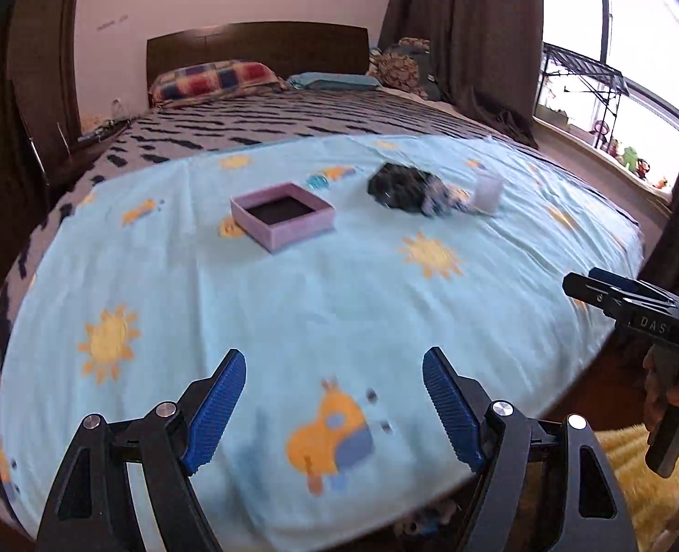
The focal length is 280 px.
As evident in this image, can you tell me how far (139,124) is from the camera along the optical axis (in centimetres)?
82.0

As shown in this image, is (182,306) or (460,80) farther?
(460,80)

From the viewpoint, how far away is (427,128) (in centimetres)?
71.1

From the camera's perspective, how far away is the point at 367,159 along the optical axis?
437mm

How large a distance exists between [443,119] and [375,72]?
3.441ft

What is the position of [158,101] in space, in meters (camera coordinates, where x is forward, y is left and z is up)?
(0.965, 0.867, 0.842)

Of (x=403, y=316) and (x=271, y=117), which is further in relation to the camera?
(x=271, y=117)

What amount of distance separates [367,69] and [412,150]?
1687 mm

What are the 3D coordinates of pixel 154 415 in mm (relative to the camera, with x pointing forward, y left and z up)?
(62, 54, -40)

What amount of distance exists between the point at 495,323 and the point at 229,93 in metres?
1.459

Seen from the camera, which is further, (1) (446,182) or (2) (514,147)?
(2) (514,147)

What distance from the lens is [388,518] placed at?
0.106m

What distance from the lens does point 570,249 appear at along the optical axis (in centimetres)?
27.6

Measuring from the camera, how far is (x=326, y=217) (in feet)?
0.859

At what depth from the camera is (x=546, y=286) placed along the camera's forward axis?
0.744 feet

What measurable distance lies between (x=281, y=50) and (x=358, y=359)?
75.65 inches

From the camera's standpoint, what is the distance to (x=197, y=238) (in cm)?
25.7

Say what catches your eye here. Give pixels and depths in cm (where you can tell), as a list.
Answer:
- blue-white rope [436, 202]
- yellow fluffy rug [635, 479]
- translucent plastic cup [488, 192]: 30.8 cm
- pink open box [281, 215]
- trash bin [423, 525]
- light blue bed sheet [289, 295]: 20.6 cm
